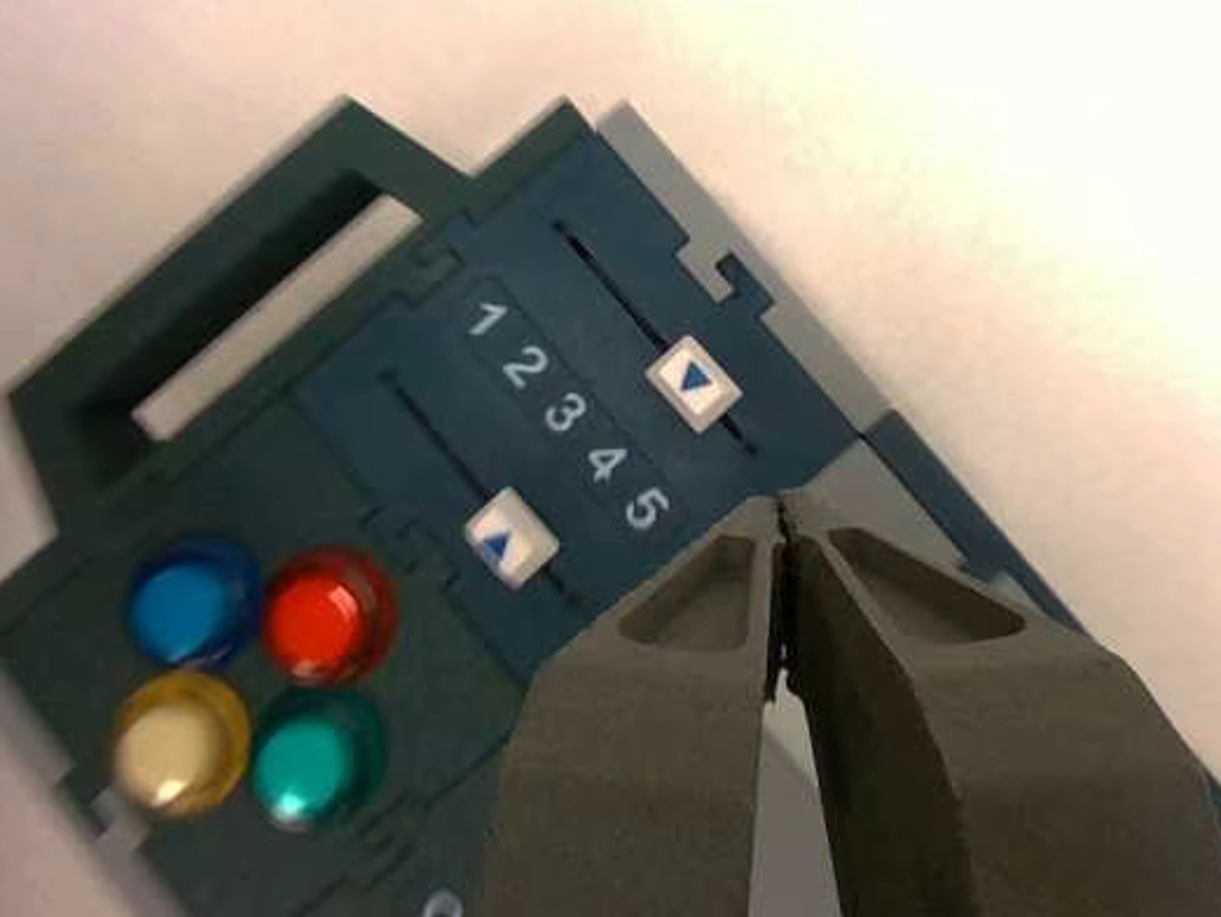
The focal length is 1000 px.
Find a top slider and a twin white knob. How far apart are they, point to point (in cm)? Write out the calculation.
Top slider: pixel (695, 382), depth: about 23.2 cm
Twin white knob: pixel (511, 543), depth: about 22.3 cm
Offset across the image: about 5.5 cm
Depth offset = 23.2 - 22.3 = 0.9 cm
Total distance = sqrt(offset across the image^2 + depth offset^2) = sqrt(5.5^2 + 0.9^2) = 5.6 cm
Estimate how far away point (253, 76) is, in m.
0.336
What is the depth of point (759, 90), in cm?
33.2
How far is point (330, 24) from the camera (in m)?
0.337
